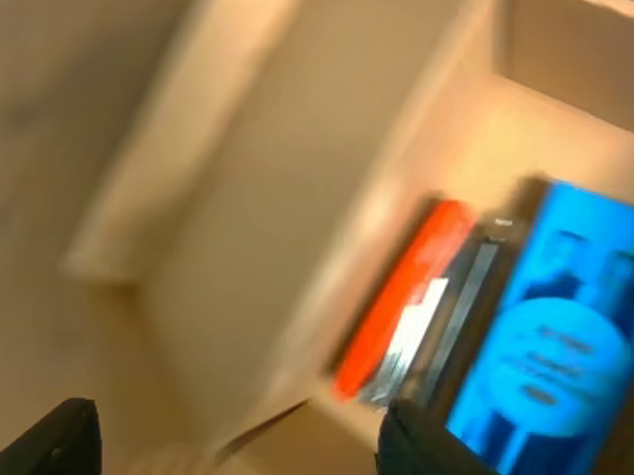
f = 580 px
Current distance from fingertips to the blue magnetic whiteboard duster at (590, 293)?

Approx. 20.0 centimeters.

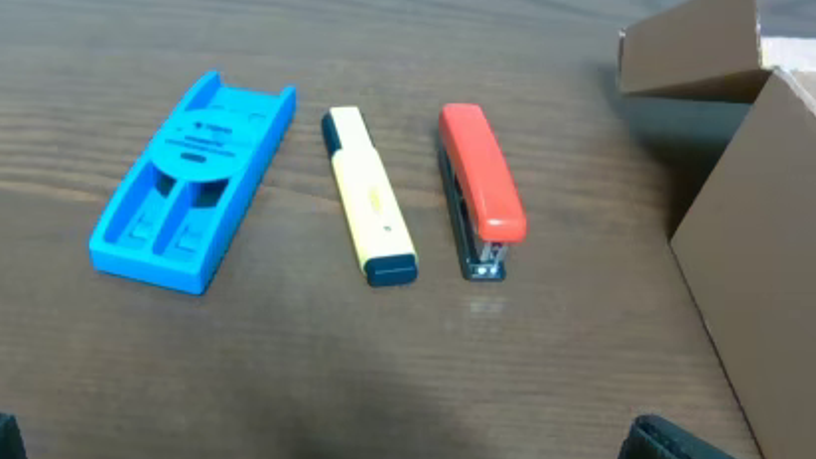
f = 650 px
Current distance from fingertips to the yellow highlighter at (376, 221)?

Approx. 20.8 centimeters.

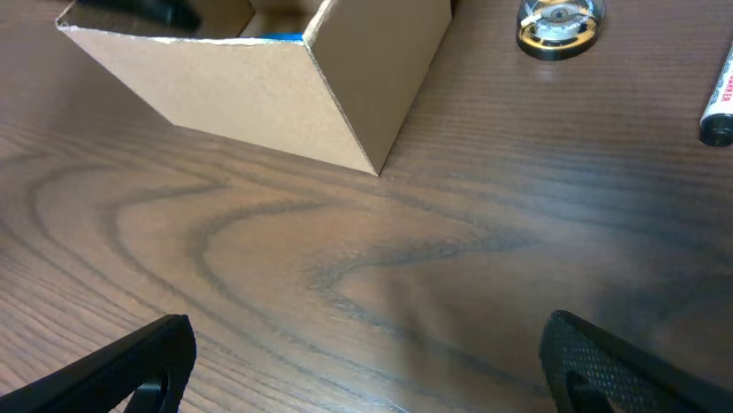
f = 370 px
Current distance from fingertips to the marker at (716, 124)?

Approx. 18.7 centimeters.

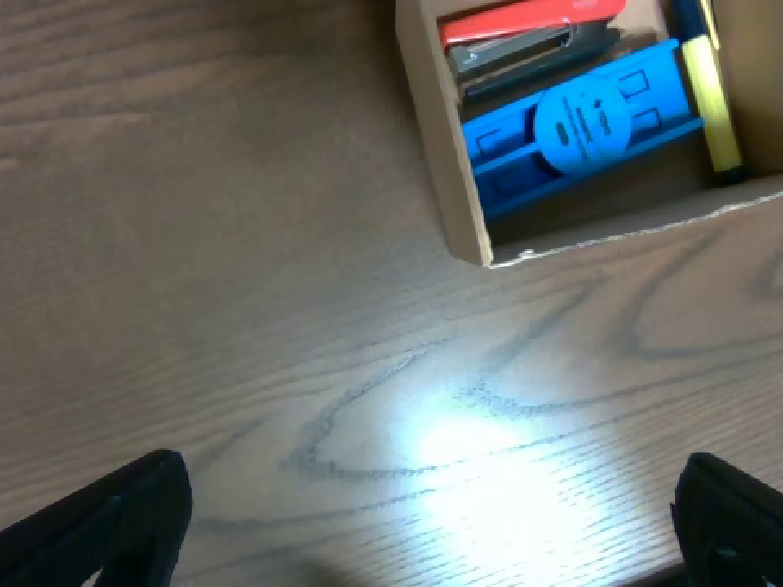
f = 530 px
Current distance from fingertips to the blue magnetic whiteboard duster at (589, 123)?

Approx. 24.0 centimeters.

